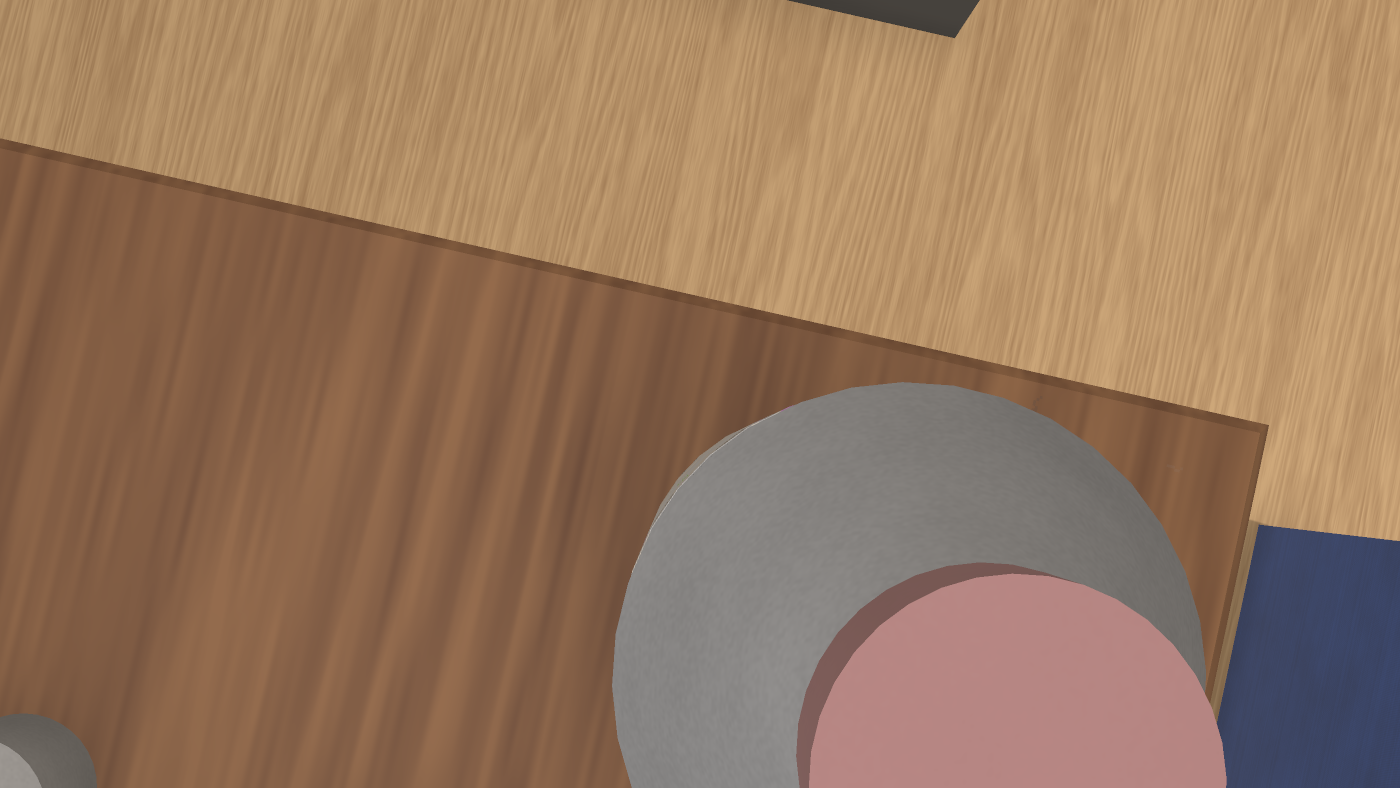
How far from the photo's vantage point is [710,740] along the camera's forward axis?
0.514 feet

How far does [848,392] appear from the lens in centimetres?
17.7

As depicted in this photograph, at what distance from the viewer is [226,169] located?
1.085m

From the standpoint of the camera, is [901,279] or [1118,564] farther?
[901,279]

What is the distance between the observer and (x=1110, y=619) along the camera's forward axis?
0.396 feet

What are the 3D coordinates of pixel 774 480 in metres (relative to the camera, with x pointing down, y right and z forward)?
(0.009, 0.007, 0.166)

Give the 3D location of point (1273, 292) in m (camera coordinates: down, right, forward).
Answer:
(-0.066, 0.372, 1.090)

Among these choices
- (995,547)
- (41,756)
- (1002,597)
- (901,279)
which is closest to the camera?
(1002,597)

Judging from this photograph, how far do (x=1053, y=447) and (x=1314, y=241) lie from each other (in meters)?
0.995

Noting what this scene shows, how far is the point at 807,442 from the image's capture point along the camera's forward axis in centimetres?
17.0

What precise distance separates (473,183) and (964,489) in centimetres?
95.8

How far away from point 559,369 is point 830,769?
19.3 cm

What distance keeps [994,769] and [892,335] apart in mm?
974

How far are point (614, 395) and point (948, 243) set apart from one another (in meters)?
0.808

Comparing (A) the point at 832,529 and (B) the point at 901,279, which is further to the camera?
(B) the point at 901,279

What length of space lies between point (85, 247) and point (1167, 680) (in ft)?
0.791

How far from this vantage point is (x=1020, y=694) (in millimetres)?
120

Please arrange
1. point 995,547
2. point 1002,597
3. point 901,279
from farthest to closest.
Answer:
point 901,279
point 995,547
point 1002,597

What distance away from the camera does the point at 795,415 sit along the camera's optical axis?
17.6cm

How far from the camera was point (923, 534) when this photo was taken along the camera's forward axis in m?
0.148

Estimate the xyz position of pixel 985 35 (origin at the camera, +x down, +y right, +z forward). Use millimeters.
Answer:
(-234, 186, 1094)

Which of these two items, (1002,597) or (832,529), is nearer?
(1002,597)

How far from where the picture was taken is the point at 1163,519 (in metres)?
0.307
